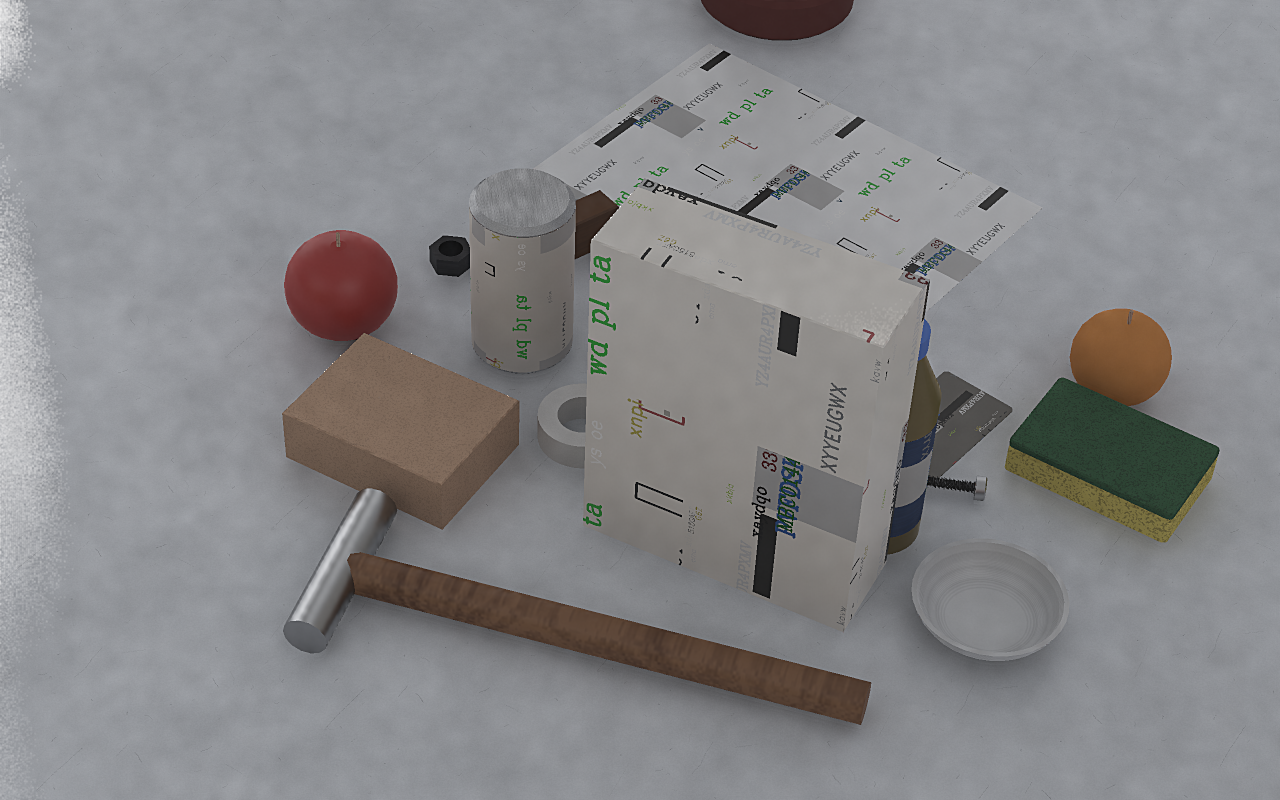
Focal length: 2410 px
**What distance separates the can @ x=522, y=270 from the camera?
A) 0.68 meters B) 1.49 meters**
B) 1.49 meters

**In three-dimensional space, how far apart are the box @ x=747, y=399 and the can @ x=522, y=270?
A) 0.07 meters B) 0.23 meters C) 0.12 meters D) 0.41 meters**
B) 0.23 meters

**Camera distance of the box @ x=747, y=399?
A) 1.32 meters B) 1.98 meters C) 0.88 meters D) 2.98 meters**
A) 1.32 meters

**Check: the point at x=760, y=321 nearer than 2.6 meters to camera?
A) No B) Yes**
B) Yes

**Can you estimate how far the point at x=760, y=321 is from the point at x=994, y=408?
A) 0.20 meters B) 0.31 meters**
B) 0.31 meters

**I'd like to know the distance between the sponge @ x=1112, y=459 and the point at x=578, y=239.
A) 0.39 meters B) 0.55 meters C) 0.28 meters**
A) 0.39 meters

